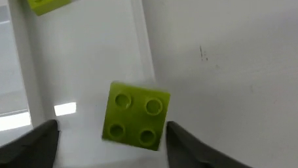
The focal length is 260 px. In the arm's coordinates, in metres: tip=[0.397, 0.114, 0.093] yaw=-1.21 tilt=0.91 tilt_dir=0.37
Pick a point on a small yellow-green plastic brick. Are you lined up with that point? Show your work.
Small yellow-green plastic brick: pixel (136, 116)
Where the gripper would land, going straight down: (110, 126)
Offset right in the picture ~ 0.015 m
Offset up in the picture ~ 0.007 m
Picture right, in the arm's axes = (cos(yaw), sin(yaw)) = (cos(-1.21), sin(-1.21)) = (0.353, -0.936)
Picture up, in the arm's axes = (-sin(yaw), cos(yaw)) = (0.936, 0.353)
Move = offset right * picture right + offset up * picture up = 0.015 * (0.353, -0.936) + 0.007 * (0.936, 0.353) = (0.012, -0.012) m
New position = tip + move = (0.397, 0.114) + (0.012, -0.012) = (0.409, 0.102) m
Distance to move = sqrt(0.012**2 + (-0.012)**2) = 0.017 m
Lined up (within 0.02 m)? 0.017 < 0.02, so yes
